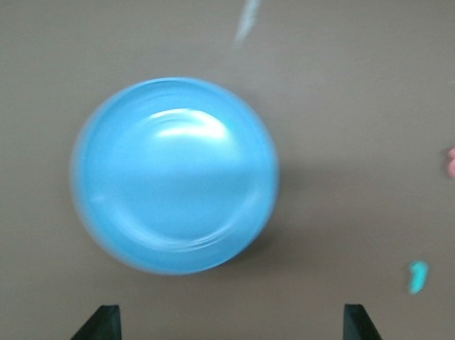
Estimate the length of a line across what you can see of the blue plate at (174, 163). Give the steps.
Actual size ≈ 19.8 cm
Edges: (174, 78), (174, 273)
Apparent size = 273 - 78 = 195 px
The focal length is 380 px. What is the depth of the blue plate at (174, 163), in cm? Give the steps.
Distance from the camera = focal length · actual size / apparent size = 380 · 19.8 / 195 = 38.6 cm
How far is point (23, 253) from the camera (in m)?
0.402
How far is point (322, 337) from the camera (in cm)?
42.7
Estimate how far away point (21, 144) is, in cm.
39.0
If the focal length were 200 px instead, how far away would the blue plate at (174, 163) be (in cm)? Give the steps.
Distance from the camera = focal length · actual size / apparent size = 200 · 19.8 / 195 = 20.3 cm
